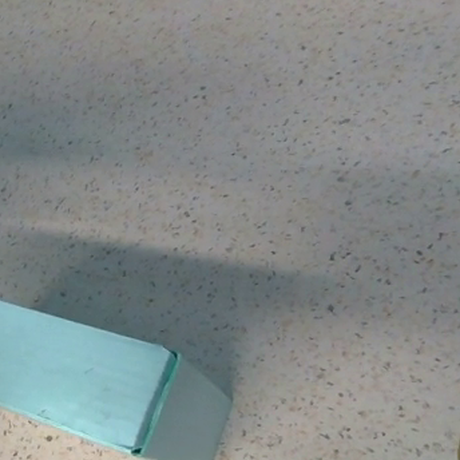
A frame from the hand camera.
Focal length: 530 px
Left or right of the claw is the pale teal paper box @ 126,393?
left
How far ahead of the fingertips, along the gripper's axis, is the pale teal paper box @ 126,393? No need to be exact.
0.08 meters
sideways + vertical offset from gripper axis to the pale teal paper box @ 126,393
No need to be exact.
0.03 meters left, 0.07 meters down
